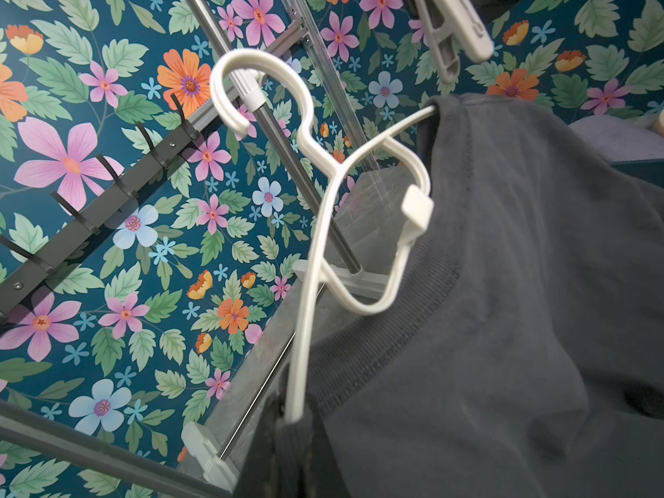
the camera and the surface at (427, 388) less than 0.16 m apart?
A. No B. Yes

B

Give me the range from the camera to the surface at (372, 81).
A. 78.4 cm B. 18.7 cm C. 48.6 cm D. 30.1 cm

A

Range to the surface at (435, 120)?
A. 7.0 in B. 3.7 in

A

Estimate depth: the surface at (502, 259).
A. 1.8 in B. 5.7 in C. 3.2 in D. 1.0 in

B

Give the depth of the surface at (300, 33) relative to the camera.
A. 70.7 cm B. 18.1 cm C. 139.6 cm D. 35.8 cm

A

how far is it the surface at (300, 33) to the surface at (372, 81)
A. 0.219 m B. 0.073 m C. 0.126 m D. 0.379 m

A

